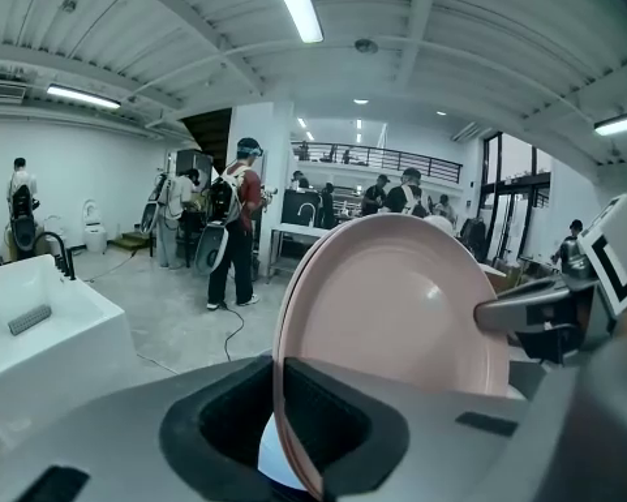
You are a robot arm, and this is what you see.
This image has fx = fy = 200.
[request] What is the distance between the camera and the spot at (162, 326)?
a) 124 cm
b) 44 cm
c) 26 cm
d) 74 cm
[reply] a)
[request] I want to know how far the spot at (136, 275) is from the spot at (162, 326).
a) 130 cm
b) 270 cm
[reply] a)
[request] Which is farther out, the spot at (144, 141) or the spot at (287, 154)?
a) the spot at (144, 141)
b) the spot at (287, 154)
[reply] a)
